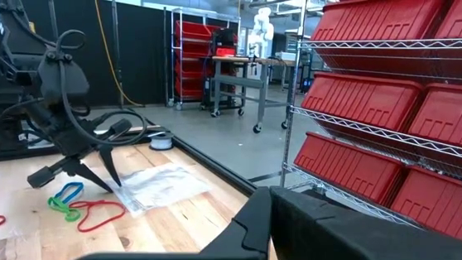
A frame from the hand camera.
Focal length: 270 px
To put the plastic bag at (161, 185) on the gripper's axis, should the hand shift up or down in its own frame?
down
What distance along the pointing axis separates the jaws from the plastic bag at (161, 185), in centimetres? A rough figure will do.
37 centimetres
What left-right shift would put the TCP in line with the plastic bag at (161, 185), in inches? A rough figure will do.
7 inches to the left
